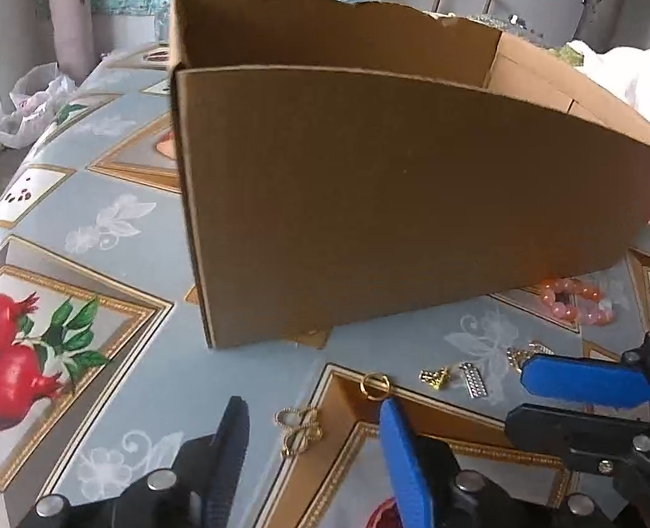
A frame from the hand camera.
Q1. Who's farther from the camera here, the point at (549,257) or the point at (243,115)? Tell me briefly.
A1. The point at (549,257), by depth.

Q2. At what distance from the camera does the point at (527,74) appear? (Unit: cm) A rough figure will do. Tell me briefly.
A2. It's 28 cm away.

Q3. When you look at this picture and think about how far things are from the camera, which would you say is nearer, the point at (568,446) or the point at (54,78)? Tell me briefly.
A3. The point at (568,446), it seems.

